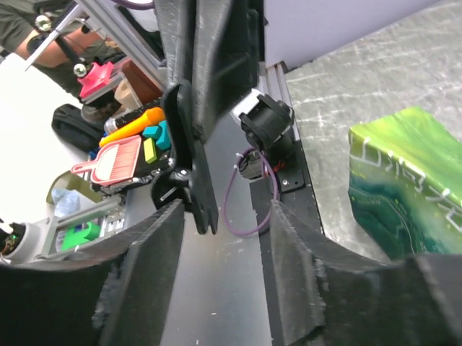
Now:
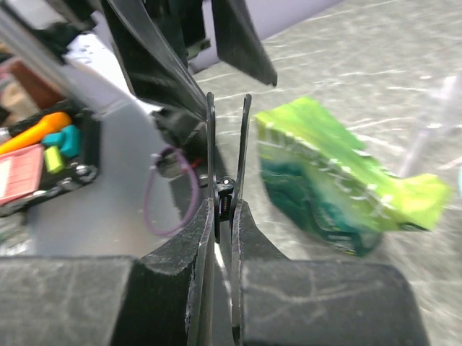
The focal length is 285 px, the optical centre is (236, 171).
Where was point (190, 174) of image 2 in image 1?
[271, 178]
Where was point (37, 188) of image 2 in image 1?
[135, 175]
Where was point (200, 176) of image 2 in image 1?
[282, 182]
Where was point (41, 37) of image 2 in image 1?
[148, 38]
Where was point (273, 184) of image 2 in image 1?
[362, 204]
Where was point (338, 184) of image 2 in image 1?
[449, 219]
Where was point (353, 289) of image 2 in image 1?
on the gripper
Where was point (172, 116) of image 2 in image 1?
[259, 119]
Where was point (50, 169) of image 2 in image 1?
[146, 158]
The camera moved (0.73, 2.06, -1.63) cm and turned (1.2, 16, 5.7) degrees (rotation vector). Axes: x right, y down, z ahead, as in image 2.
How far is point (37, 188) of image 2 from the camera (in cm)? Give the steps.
Match in image 1: (135, 175)
Lens distortion: small
With the camera's turn undone = (135, 175) rotated by (-1.2, -16, -5.7) degrees = (34, 198)
Shift in y = 198 - 188 = 10 px
Pixels from centre = 198 - 171 = 27 px
Depth = (focal length × move down - pixels from centre × move ahead) / shift = (285 × 2.06 - 27 × (-1.63)) / 10 = (587.1 - (-44.01)) / 10 = 631.11 / 10 = 63.1 cm
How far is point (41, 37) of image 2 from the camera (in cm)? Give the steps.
Match in image 1: (148, 38)
Lens distortion: small
With the camera's turn undone = (148, 38) rotated by (-1.2, -16, -5.7) degrees = (36, 41)
Shift in x = 36 - 41 = -5 px, too small to triangulate
Estimated depth ≈ 46.5 cm
